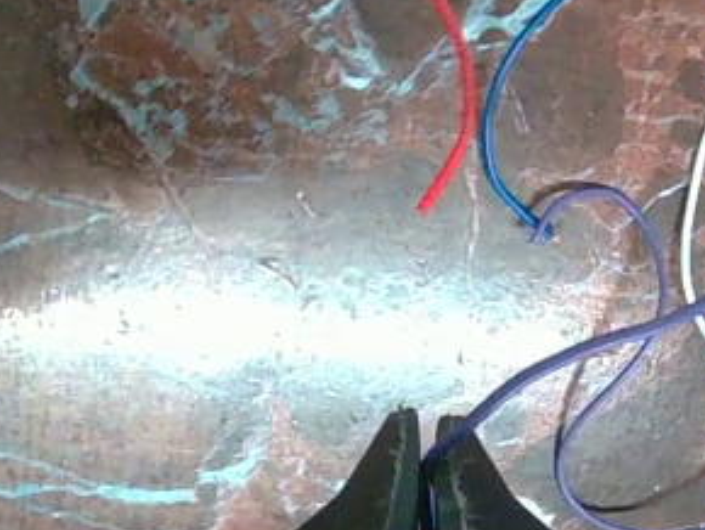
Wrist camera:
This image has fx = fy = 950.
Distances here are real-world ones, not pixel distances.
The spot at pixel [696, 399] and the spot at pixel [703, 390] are 3mm apart.
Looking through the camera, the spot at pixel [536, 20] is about 195mm away.
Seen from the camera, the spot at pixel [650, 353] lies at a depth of 234mm.
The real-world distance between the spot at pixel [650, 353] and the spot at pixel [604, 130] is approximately 61mm.
